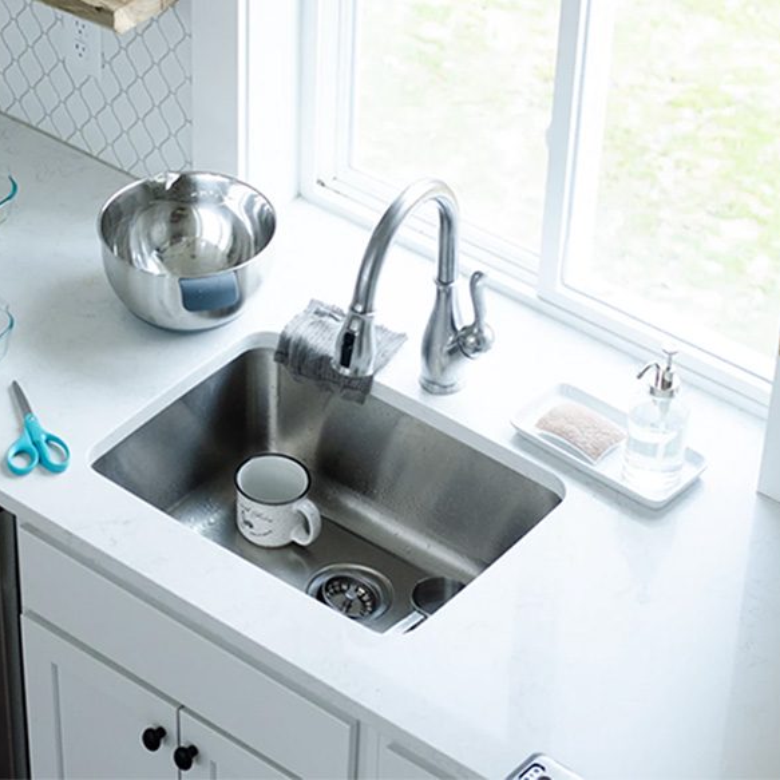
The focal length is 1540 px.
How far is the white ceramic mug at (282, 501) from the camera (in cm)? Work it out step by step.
Edge pixels: (276, 453), (276, 549)
Actual size parallel to the image plane ≈ 14.1 cm
Size in the image = 549 - 453 = 96 px
Distance from the camera = focal length * actual size / size in the image = 1540 * 14.1 / 96 = 226.2 cm
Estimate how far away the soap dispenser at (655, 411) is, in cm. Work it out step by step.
Edge pixels: (664, 347), (655, 493)
Actual size parallel to the image plane ≈ 19.0 cm
Size in the image = sqrt((664 - 655)^2 + (493 - 347)^2) = 146 px
Distance from the camera = focal length * actual size / size in the image = 1540 * 19.0 / 146 = 200.4 cm
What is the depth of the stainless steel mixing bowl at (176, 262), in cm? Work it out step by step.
Edge pixels: (97, 229), (277, 229)
Actual size parallel to the image plane ≈ 27.7 cm
Size in the image = 277 - 97 = 180 px
Distance from the camera = focal length * actual size / size in the image = 1540 * 27.7 / 180 = 237.0 cm
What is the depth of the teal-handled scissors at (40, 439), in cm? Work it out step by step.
Edge pixels: (16, 381), (16, 476)
Actual size parallel to the image plane ≈ 12.7 cm
Size in the image = 476 - 381 = 95 px
Distance from the camera = focal length * actual size / size in the image = 1540 * 12.7 / 95 = 205.9 cm
